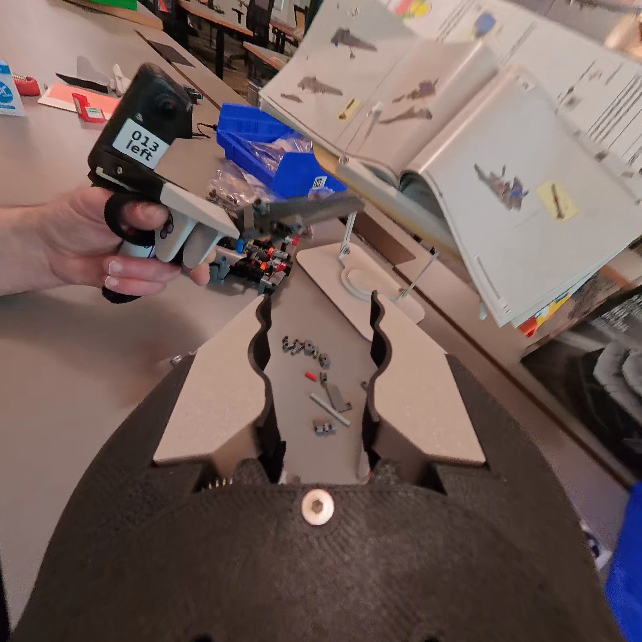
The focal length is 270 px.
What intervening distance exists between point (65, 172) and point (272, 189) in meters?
0.336

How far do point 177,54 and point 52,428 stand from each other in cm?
154.7

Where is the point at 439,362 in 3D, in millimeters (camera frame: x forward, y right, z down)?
(88, 39, 14)

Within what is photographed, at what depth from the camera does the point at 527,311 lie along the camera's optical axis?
1.020 feet

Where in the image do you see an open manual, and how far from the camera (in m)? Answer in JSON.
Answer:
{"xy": [486, 139], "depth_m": 0.300}

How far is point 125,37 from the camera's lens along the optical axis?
1026 mm

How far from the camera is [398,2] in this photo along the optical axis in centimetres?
38.2

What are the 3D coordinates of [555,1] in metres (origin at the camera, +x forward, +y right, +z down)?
(3.036, 2.640, -3.601)

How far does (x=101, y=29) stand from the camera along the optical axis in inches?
39.36

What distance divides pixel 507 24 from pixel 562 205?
0.841 feet

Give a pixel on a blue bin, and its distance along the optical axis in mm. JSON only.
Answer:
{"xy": [274, 152], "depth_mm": 625}

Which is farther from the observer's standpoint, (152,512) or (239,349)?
(239,349)

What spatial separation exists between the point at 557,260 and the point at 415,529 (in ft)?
1.249

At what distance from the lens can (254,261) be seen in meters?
0.403

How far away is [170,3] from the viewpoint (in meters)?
3.345

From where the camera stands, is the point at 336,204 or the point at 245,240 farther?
the point at 245,240

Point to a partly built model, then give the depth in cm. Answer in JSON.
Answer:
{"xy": [257, 260], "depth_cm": 40.8}

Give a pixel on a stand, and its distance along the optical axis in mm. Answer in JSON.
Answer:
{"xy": [357, 278], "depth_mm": 485}

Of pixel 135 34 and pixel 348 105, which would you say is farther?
pixel 135 34

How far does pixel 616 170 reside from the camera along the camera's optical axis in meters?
0.310

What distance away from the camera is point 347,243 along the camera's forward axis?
49.9cm
